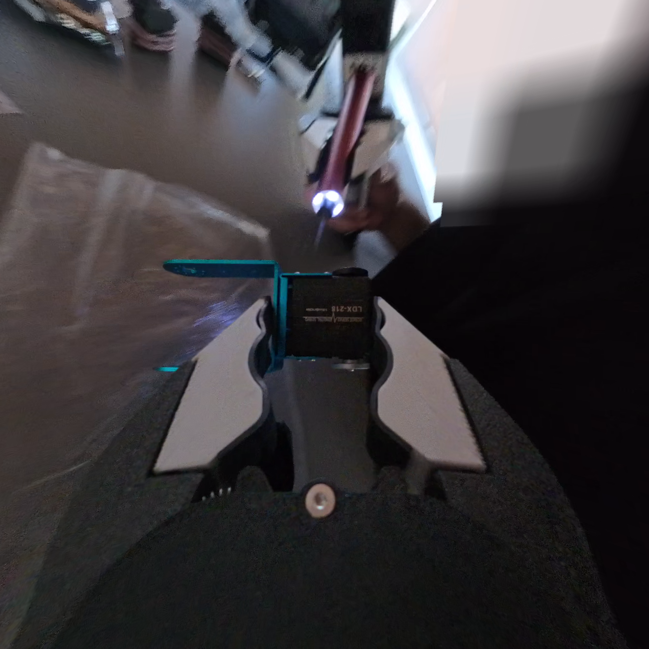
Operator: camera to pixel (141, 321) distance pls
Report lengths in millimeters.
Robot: It's 178 mm away.
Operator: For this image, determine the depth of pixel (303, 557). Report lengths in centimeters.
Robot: It's roughly 4.4 cm from the lens.
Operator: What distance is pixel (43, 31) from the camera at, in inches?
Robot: About 9.2 in.
